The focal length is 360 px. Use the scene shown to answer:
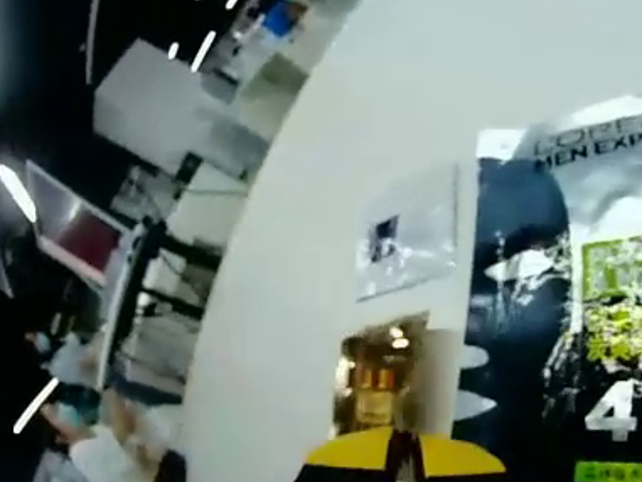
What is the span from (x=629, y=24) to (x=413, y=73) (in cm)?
17.4

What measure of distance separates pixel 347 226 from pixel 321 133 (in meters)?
0.178

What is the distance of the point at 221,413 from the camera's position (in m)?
0.284

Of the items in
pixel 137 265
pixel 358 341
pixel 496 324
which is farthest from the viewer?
pixel 137 265

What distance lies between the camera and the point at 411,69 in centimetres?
26.5

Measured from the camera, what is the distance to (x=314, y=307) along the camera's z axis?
0.219m

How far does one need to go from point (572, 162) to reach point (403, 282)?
0.091 meters

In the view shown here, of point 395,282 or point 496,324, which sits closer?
point 496,324

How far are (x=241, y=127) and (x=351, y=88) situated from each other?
3845 millimetres

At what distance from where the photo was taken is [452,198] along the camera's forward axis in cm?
15.7

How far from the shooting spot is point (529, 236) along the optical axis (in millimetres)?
106

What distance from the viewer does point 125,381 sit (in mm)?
1415

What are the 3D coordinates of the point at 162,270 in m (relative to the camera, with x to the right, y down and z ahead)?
(-0.787, 0.127, 1.631)

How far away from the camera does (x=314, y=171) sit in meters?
0.329

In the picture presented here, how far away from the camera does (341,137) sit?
1.033ft

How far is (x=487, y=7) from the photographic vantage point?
21.7 cm

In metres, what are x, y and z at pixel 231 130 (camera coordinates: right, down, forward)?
(-1.066, -1.254, 3.893)

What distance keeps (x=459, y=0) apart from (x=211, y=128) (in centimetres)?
407.5

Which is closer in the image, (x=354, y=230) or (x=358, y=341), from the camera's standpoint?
(x=358, y=341)

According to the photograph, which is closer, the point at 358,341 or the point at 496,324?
the point at 496,324

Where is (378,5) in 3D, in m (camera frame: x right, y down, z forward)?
(0.074, -0.416, 0.526)

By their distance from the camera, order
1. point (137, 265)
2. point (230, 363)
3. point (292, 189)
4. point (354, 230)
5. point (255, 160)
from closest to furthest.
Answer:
1. point (354, 230)
2. point (230, 363)
3. point (292, 189)
4. point (137, 265)
5. point (255, 160)
